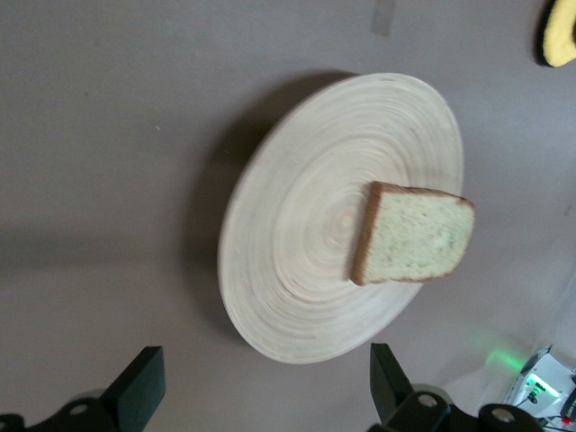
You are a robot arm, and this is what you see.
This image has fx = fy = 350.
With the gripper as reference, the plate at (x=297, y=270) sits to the right.
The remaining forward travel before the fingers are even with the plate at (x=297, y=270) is 7 inches.
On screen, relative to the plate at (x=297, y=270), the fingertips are lower.
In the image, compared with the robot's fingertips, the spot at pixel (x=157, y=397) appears lower.
